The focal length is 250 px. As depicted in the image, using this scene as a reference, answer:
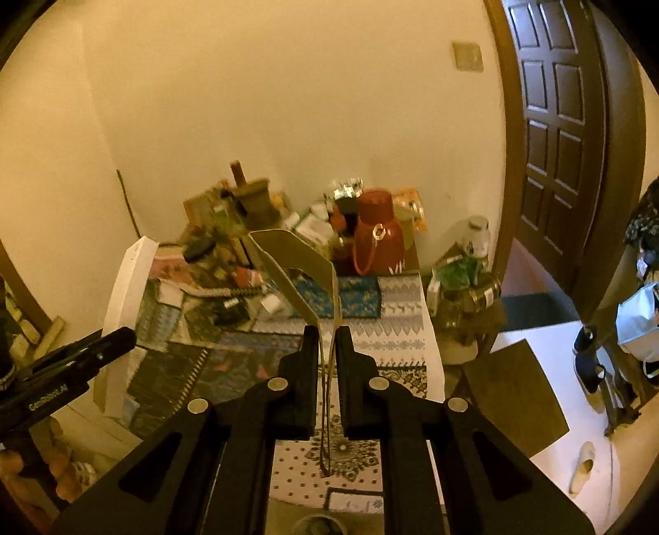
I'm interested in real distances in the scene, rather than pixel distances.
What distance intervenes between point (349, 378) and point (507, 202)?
0.847 m

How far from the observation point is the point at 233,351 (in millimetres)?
465

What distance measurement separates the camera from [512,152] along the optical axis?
53.4 centimetres

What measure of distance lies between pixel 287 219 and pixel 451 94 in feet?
1.903

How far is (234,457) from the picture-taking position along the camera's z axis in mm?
47

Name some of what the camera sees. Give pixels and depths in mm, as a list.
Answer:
- red thermos (377, 236): 443 mm
- cloth-covered table (396, 329): 427 mm

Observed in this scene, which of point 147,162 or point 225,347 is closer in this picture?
point 225,347

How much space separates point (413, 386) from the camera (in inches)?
13.07

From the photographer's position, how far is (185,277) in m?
0.620

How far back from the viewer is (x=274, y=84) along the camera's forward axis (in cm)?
55.7

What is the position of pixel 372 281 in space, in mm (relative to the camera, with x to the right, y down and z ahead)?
(95, 17, 475)

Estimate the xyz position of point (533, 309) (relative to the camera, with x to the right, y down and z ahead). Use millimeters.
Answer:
(1179, 207, 1049)

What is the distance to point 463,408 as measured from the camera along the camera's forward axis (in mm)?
61

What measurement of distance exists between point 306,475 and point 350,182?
0.719 m

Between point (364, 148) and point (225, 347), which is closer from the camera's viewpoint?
point (225, 347)

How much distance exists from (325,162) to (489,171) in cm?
50.4

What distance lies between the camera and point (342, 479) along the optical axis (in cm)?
25.0

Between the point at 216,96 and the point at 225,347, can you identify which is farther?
the point at 216,96
